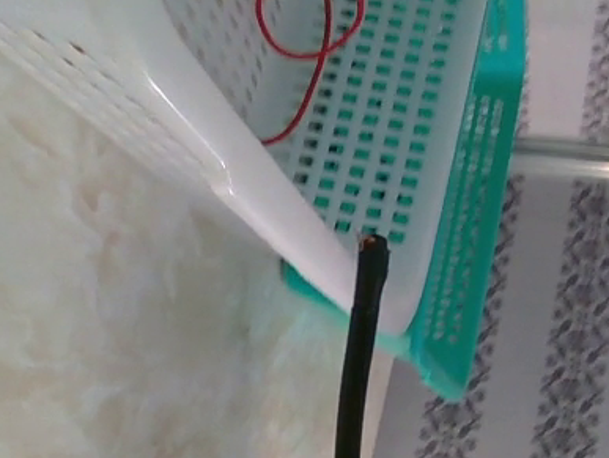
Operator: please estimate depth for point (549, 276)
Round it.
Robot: 76 centimeters
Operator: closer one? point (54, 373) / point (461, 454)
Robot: Point (54, 373)
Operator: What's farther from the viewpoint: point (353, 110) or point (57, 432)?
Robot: Point (353, 110)
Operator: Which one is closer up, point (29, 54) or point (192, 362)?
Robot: Point (29, 54)
